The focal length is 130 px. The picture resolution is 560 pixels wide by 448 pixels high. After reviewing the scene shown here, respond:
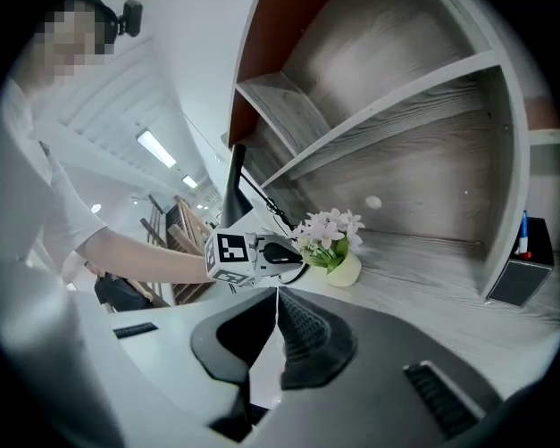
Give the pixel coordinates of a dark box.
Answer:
(521,276)

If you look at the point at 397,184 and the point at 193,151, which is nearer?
the point at 397,184

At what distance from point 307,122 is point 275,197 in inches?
13.33

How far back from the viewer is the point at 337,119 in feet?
0.826

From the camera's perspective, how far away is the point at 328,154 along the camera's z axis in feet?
1.068

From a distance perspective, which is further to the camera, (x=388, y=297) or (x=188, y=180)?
(x=188, y=180)

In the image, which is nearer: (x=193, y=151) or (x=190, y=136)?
(x=190, y=136)

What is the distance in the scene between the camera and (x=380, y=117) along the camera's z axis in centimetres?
16.8

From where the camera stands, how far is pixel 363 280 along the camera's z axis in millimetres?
312

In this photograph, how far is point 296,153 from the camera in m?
0.249

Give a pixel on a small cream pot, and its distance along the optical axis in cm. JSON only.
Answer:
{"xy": [344, 270], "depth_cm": 32.1}

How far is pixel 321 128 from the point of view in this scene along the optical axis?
10.65 inches

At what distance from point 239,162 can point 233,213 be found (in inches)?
7.05

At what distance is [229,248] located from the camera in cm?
21.6

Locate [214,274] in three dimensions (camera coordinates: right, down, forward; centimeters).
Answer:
(-10.8, 8.4, 20.4)

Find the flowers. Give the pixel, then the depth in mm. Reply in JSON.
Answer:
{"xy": [327, 232], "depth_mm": 302}

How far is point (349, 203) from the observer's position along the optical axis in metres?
0.429

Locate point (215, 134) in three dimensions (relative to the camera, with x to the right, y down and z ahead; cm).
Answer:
(-56.8, -79.3, 99.9)

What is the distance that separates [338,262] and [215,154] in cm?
176.1

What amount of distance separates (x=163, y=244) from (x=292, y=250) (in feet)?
15.385
